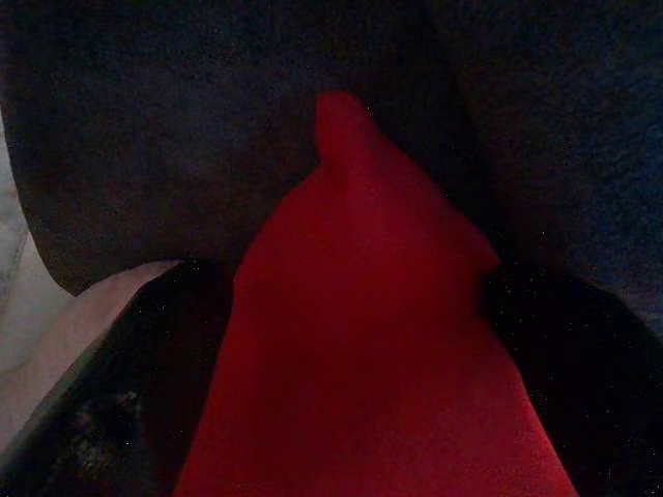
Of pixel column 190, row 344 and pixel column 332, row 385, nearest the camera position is pixel column 190, row 344.
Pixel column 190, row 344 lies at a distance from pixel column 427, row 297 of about 53 millimetres.
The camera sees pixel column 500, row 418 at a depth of 92 millimetres.
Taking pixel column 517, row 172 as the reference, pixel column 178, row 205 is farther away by 73 millimetres.
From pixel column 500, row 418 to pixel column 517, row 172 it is 54 millimetres.
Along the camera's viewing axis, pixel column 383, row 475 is 95 millimetres out.
